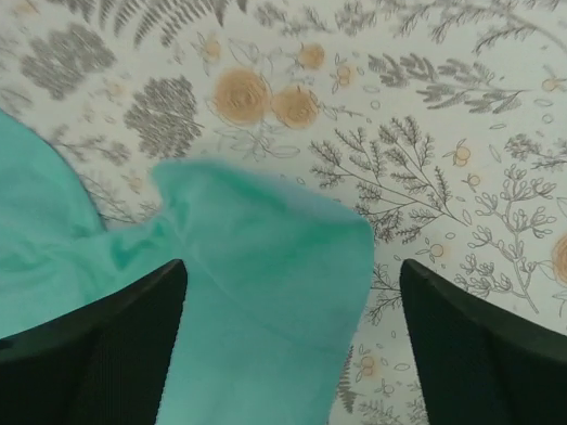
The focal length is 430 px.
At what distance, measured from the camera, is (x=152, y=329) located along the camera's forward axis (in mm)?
113

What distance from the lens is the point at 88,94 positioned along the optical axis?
324 millimetres

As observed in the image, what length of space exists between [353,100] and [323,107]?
22mm

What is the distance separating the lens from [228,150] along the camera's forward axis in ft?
1.022

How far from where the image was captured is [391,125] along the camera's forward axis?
296mm

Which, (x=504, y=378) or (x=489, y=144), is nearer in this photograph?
(x=504, y=378)

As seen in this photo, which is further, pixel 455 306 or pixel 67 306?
pixel 67 306

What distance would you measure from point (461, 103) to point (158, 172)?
0.217m

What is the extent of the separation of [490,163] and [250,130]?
169mm

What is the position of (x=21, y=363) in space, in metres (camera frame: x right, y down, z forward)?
(-0.038, 0.022, 0.062)

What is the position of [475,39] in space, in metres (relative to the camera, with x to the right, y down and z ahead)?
(0.132, -0.119, 0.288)

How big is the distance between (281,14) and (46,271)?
0.262m

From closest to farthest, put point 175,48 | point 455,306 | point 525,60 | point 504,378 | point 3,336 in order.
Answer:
point 504,378 < point 455,306 < point 525,60 < point 175,48 < point 3,336

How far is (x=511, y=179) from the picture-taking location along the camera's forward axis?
28.6cm

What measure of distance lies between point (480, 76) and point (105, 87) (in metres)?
0.272

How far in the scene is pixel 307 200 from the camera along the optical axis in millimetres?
303

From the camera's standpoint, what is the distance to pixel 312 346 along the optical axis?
1.003ft

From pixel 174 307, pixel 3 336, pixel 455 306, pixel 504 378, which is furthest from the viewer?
pixel 3 336

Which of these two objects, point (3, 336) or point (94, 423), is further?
point (3, 336)

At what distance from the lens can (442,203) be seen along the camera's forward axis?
0.293 m

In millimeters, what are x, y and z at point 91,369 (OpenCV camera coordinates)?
(-37, 30, 82)

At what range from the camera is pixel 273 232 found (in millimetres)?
306

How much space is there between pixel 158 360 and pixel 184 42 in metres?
0.259
